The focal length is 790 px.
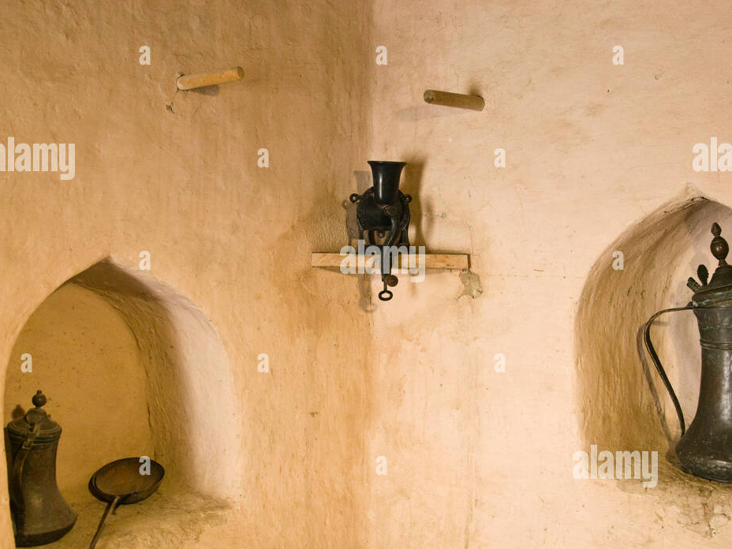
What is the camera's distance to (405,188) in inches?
101

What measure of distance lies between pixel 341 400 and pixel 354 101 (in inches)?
38.3

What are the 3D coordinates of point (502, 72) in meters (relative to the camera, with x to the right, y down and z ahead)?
(0.42, -0.61, 2.41)

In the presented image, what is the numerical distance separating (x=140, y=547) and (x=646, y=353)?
1.67 meters

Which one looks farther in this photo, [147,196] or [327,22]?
[327,22]

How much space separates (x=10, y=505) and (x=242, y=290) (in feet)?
2.77

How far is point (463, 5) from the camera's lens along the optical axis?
2486mm

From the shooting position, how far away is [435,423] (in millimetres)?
2508

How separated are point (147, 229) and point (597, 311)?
1.32m

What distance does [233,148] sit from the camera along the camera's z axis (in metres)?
2.30

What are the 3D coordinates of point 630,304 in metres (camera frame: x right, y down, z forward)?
(0.84, 0.09, 2.48)

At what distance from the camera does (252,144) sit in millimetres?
2337

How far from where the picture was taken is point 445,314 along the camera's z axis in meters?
2.49

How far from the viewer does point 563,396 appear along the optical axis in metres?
2.30

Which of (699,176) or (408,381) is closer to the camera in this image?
(699,176)

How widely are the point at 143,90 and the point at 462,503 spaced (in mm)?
1541

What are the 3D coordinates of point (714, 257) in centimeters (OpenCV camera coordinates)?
(109, -5, 244)

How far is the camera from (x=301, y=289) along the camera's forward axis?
8.01 ft

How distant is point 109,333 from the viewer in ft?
8.41

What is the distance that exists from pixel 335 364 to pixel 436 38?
1088 mm
